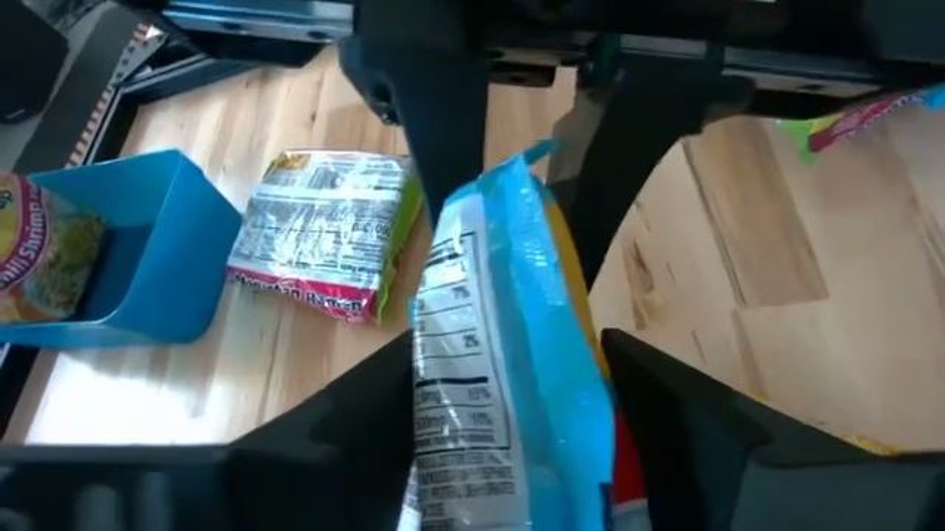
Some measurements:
### Is the blue-edged packet left or right of the gripper, and by how much? [inches]
left by 0.3

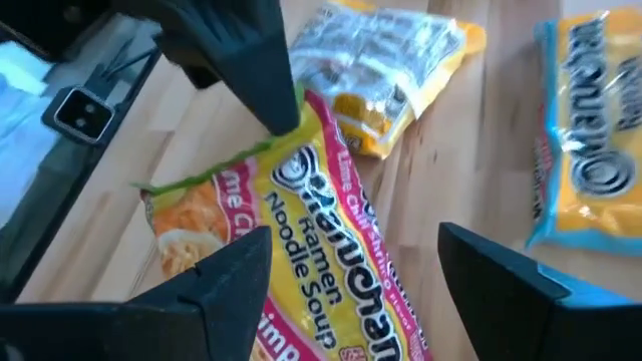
### Is the red-and-green Maruchan packet @ (321, 241) left or right of the gripper, and by how much? [inches]
left by 0.5

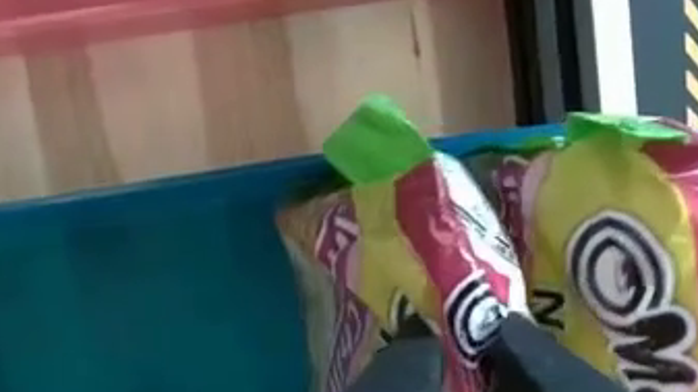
### Is the teal bin @ (42, 332) left or right of the gripper, and by how much? [inches]
left by 4.4

